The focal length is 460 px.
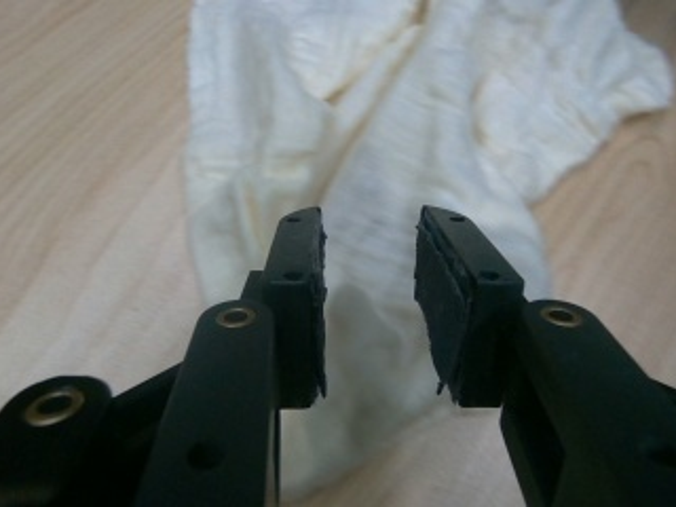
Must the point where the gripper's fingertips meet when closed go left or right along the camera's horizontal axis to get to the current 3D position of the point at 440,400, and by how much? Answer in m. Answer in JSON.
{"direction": "right", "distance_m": 0.020}

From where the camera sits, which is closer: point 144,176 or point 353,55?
point 144,176

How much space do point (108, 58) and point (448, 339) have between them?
0.171 meters

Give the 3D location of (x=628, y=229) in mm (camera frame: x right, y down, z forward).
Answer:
(102, -9, 160)

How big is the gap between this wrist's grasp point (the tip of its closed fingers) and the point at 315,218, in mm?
19

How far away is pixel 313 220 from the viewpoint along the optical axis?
10.5 cm

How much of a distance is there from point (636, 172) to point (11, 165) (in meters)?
0.225

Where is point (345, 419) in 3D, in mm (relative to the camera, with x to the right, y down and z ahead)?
(2, 48, 132)

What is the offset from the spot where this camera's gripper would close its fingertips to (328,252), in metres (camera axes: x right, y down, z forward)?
(-0.013, -0.002, 0.033)

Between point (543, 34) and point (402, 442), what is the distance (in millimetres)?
166

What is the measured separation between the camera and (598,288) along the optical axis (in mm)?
151

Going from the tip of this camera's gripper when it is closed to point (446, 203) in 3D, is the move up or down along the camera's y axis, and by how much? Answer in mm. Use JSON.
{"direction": "up", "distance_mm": 19}

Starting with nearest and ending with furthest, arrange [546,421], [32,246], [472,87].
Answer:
[546,421]
[32,246]
[472,87]

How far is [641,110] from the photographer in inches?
7.08

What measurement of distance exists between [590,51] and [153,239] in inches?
7.20

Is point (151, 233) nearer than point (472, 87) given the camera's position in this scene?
Yes

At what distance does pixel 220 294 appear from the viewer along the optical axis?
0.144 metres

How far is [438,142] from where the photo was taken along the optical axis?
163 millimetres

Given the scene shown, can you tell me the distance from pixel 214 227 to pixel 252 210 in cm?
1.4

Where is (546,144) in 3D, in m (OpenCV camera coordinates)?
(0.077, -0.040, 0.170)

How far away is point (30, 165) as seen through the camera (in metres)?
0.159

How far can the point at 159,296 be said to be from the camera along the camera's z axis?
0.470 feet

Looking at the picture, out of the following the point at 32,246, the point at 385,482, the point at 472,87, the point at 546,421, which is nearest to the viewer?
the point at 546,421

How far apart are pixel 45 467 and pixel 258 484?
25mm

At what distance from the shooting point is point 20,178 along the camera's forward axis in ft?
0.514

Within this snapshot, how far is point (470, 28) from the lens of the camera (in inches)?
7.15

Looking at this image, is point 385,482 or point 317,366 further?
point 385,482
